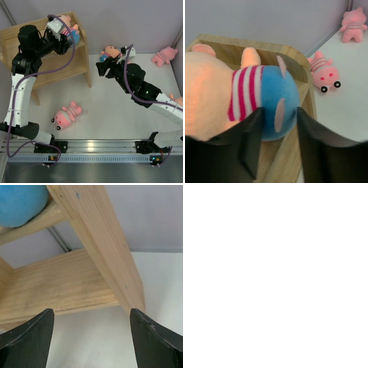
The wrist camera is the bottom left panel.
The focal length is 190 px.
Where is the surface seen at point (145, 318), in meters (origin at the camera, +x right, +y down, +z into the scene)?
(0.034, 0.026, 0.116)

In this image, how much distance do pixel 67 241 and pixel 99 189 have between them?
611 millimetres

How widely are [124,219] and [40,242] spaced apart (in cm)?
40.4

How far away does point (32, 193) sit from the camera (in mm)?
226

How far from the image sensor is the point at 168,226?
0.617 meters

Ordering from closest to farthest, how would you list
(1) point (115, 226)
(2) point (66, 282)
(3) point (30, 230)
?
1. (3) point (30, 230)
2. (1) point (115, 226)
3. (2) point (66, 282)

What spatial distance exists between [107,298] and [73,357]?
29.5 cm

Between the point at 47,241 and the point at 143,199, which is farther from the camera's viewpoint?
the point at 47,241

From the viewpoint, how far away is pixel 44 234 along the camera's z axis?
2.892ft

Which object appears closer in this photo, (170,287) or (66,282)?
(66,282)

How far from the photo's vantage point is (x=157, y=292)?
0.588 meters

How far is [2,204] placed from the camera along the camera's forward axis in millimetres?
219

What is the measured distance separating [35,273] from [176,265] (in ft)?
1.506

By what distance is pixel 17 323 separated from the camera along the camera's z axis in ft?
1.883

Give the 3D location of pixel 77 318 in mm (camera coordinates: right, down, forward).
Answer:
(-48, 149, 663)

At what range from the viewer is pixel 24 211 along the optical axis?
0.231 metres

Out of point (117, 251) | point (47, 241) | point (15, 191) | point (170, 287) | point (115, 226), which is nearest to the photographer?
point (15, 191)

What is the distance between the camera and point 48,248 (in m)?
0.908

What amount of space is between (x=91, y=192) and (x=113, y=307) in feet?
1.333

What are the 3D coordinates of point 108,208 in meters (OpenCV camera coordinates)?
(0.035, -0.141, 0.391)

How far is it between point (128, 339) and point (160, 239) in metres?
0.374

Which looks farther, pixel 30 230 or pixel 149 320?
pixel 30 230

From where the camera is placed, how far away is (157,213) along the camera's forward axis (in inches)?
23.56
